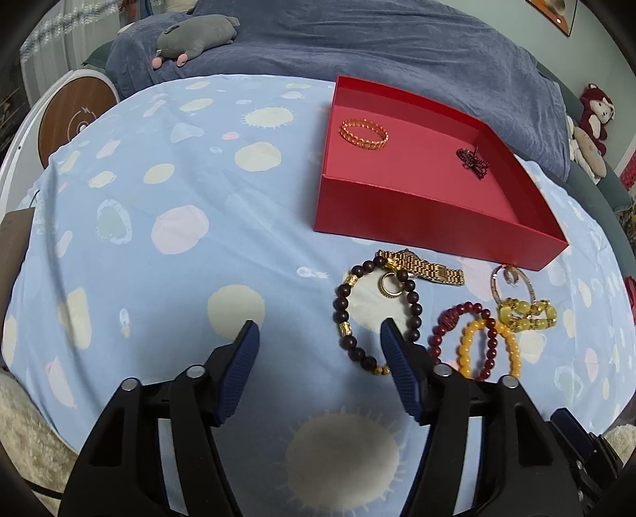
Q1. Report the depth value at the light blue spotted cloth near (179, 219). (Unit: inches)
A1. 6.4 inches, roughly.

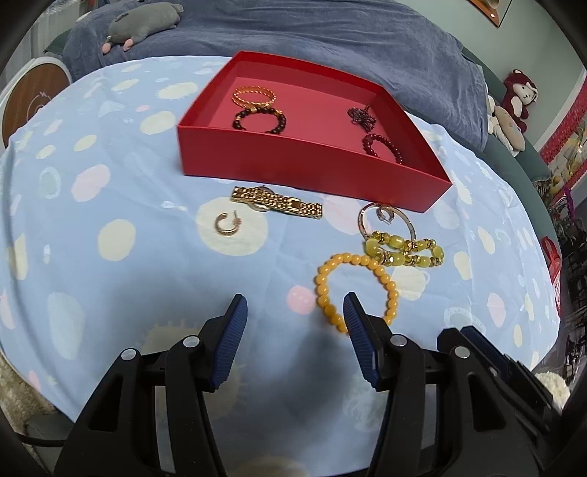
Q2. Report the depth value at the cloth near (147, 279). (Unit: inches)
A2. 4.7 inches, roughly.

